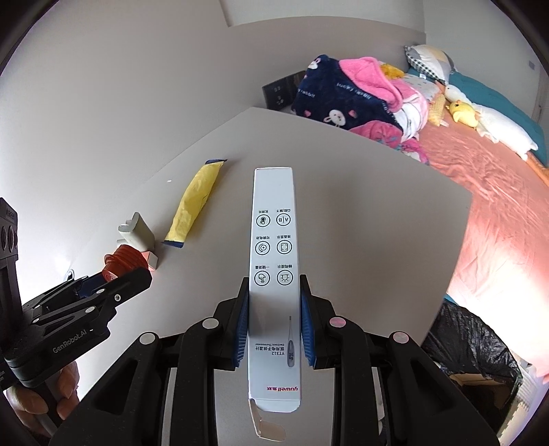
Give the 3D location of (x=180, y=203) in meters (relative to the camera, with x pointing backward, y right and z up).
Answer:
(-0.257, -0.124, 0.036)

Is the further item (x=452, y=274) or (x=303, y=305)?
(x=452, y=274)

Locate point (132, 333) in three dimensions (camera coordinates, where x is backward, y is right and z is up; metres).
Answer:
(-0.194, -0.177, -0.128)

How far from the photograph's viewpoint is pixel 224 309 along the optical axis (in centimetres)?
8.8

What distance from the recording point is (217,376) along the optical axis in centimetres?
16.0

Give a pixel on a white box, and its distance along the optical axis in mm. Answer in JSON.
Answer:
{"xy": [275, 285], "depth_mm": 104}

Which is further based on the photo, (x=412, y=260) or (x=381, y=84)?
(x=381, y=84)

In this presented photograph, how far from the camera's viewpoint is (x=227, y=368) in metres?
0.063

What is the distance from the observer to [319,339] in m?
0.070

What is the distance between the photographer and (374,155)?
0.276 meters

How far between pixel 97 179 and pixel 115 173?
0.129 feet

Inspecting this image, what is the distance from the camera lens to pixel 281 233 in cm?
11.6

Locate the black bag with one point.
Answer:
[474,347]

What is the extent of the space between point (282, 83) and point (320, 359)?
580 millimetres

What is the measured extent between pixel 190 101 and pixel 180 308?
0.374 metres

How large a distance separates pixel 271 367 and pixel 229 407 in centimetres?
11.8

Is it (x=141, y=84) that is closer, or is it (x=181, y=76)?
(x=141, y=84)

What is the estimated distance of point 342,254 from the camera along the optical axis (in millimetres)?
205

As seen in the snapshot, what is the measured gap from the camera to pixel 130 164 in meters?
0.319
